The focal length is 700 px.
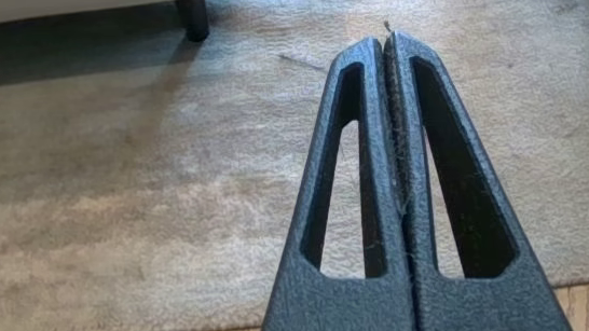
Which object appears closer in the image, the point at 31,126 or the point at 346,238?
the point at 346,238

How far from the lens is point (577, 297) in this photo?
30.05 inches

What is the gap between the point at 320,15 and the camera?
1041mm

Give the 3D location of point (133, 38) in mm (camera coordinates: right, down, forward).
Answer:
(-245, -195, 1058)

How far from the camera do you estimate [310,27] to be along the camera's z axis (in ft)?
3.377

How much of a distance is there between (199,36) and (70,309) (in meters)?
0.429

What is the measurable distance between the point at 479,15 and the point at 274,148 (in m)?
0.371

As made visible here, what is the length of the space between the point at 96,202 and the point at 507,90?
558mm

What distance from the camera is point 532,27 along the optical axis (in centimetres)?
97.7

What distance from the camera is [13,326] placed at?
0.829m

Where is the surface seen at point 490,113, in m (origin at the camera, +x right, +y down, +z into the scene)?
(0.258, -0.068, 0.903)

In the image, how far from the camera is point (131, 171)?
924mm

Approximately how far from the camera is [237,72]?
0.996m

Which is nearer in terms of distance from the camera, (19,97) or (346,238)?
(346,238)

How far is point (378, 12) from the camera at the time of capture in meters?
1.029

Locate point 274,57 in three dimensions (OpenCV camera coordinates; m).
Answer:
(-0.028, -0.157, 1.004)

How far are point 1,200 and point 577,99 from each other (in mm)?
763

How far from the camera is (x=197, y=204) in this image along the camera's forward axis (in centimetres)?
88.6

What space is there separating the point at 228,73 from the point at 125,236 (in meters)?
0.274

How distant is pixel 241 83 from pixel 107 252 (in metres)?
0.292
